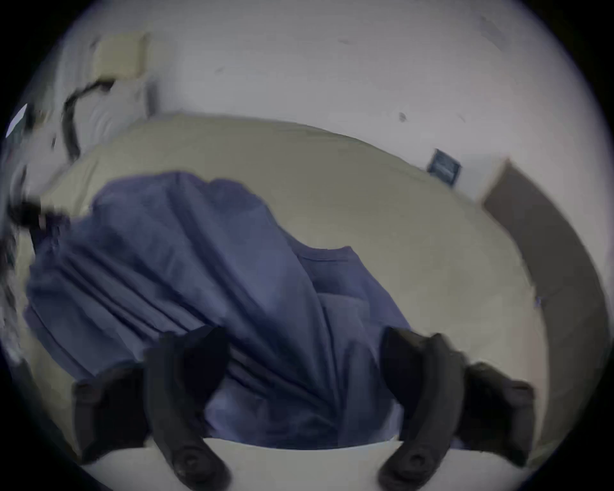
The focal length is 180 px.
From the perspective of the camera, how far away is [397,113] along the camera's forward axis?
0.614 meters

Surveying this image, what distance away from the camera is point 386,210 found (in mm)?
314

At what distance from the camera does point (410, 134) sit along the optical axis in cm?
65.6

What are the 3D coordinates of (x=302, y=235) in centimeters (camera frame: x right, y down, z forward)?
(-0.6, -1.3, 22.5)

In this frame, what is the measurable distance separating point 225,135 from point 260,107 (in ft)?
1.653

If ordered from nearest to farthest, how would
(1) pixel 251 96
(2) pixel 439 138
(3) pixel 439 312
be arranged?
(3) pixel 439 312
(2) pixel 439 138
(1) pixel 251 96

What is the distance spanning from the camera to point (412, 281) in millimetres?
217

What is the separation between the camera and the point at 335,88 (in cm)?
60.9

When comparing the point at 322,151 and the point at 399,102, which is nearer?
the point at 322,151

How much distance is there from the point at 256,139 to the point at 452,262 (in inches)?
21.59

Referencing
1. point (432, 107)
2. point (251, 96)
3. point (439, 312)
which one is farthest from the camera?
point (251, 96)

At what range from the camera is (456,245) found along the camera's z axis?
30.5 centimetres

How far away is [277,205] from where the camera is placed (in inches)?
10.01

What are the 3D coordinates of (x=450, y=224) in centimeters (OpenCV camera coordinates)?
(35.6, -5.2, 36.0)

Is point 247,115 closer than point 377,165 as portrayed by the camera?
No

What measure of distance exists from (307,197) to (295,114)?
0.726 m

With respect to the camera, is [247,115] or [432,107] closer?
[432,107]

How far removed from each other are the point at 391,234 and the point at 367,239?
0.054 meters

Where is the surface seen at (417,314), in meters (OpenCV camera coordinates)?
(0.134, 0.084, 0.186)

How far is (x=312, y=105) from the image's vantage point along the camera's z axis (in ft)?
2.260

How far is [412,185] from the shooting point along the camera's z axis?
45.6 centimetres

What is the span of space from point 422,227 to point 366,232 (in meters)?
0.151

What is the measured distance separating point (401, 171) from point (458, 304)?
48.4 cm
